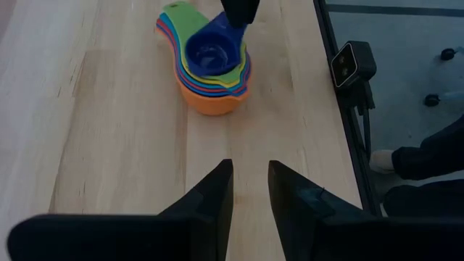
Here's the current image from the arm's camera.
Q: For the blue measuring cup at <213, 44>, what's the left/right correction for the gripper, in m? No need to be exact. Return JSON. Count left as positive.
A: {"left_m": 0.03}
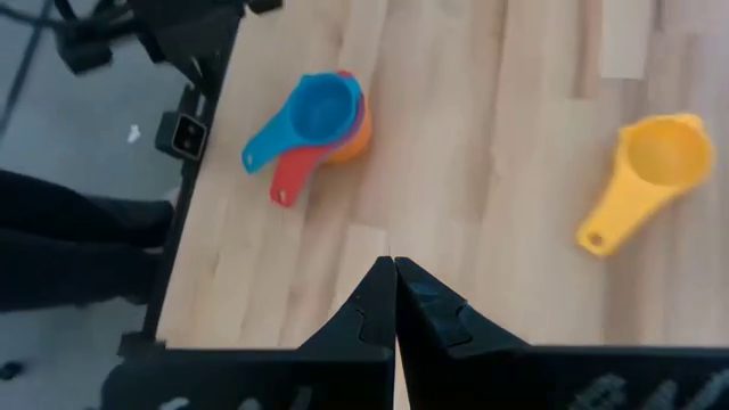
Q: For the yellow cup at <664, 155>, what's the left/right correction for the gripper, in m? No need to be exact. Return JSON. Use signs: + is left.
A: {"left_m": -0.26}
